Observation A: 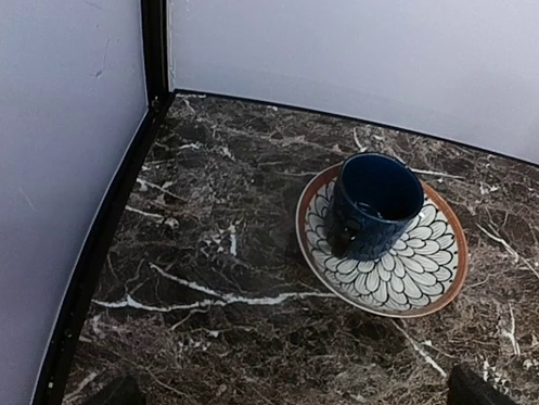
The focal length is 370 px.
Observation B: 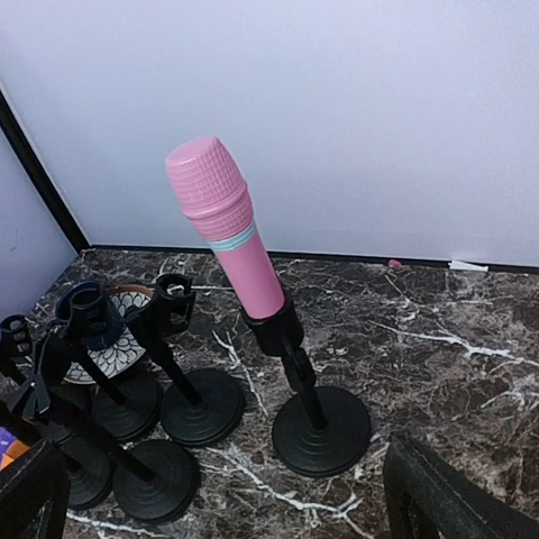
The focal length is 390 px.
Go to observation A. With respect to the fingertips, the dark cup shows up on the right side of the frame.
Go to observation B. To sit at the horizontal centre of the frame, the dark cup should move right.
